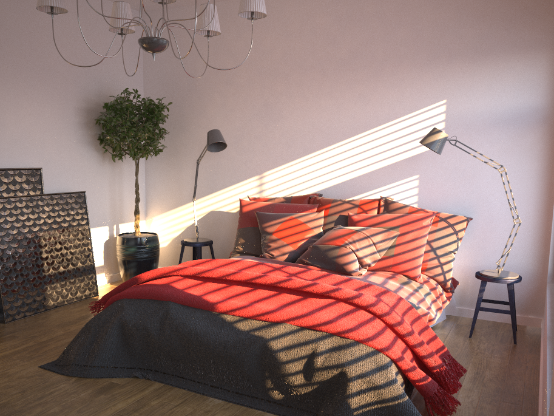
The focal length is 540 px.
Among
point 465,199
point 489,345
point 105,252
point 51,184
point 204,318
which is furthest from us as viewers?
point 105,252

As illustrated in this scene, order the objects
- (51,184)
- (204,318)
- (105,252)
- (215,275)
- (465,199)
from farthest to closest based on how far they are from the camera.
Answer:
1. (105,252)
2. (51,184)
3. (465,199)
4. (215,275)
5. (204,318)

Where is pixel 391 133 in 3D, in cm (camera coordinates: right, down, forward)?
(103, -66, 487)

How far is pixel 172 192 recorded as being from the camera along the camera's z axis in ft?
19.7

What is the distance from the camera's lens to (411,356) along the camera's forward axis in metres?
2.89

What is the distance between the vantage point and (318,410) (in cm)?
277

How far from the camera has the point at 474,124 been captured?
179 inches

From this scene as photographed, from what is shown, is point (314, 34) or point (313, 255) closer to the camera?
point (313, 255)

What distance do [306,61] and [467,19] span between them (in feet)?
4.76

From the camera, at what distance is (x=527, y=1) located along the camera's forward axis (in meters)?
4.32

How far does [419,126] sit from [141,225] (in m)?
3.26

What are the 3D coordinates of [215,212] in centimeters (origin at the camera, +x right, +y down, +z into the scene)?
(-67, 5, 577)

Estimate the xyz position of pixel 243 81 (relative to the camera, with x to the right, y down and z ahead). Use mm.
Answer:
(-345, -1282, 5494)

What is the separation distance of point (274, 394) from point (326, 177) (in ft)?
8.73

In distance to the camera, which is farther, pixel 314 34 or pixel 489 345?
pixel 314 34

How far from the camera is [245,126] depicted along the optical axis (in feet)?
18.1

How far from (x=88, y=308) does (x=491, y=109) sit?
3857 mm

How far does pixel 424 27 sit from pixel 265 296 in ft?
9.34

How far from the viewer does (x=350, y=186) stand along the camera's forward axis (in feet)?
16.7

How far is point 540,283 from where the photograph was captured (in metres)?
4.42

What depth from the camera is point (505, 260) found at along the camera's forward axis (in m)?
4.15

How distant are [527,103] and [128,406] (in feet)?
12.2

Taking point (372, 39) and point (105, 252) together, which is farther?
point (105, 252)
